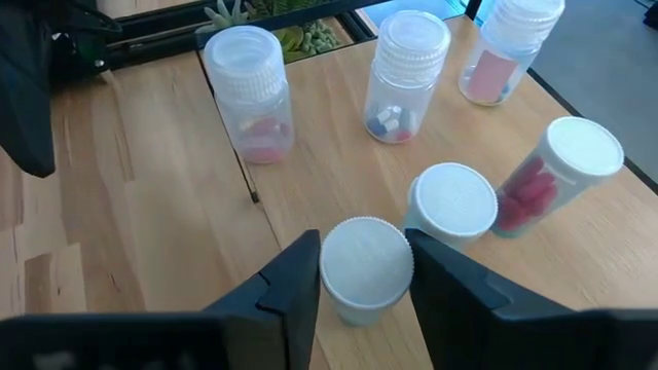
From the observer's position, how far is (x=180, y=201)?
1.062 ft

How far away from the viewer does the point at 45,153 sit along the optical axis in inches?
3.94

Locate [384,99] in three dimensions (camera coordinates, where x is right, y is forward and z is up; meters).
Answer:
(0.024, 0.167, 0.043)

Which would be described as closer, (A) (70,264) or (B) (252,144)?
(B) (252,144)

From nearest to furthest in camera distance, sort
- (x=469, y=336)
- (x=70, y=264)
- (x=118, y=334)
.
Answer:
(x=118, y=334)
(x=469, y=336)
(x=70, y=264)

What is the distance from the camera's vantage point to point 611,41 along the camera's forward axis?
6.056 feet

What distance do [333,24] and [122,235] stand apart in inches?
13.79

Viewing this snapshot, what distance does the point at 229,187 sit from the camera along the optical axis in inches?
13.18

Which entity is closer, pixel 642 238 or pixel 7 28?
pixel 7 28

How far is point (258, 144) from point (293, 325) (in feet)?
0.38

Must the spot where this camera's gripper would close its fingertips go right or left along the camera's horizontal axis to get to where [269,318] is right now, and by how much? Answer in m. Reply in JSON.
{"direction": "left", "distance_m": 0.021}

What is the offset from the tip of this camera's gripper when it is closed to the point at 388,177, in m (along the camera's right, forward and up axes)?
(0.017, 0.068, 0.023)

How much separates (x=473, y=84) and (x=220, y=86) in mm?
146

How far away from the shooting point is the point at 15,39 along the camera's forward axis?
10.4 cm

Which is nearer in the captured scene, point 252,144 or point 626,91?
point 252,144

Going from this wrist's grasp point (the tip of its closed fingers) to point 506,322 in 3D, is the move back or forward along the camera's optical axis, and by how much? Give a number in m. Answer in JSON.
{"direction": "back", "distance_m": 0.055}

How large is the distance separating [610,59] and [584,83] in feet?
0.96

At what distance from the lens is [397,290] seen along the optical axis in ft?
0.29

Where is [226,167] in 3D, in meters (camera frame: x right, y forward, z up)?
(-0.113, 0.346, 0.019)

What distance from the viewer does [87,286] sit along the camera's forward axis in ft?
0.92

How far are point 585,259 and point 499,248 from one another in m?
0.04

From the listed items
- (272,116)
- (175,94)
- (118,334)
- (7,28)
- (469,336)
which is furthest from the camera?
(175,94)

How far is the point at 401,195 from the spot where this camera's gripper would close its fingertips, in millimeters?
69

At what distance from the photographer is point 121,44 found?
16.08 inches

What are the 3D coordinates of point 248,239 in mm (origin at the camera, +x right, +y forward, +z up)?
(-81, 308, -50)

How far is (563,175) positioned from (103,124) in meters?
0.43

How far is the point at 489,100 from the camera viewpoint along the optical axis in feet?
0.66
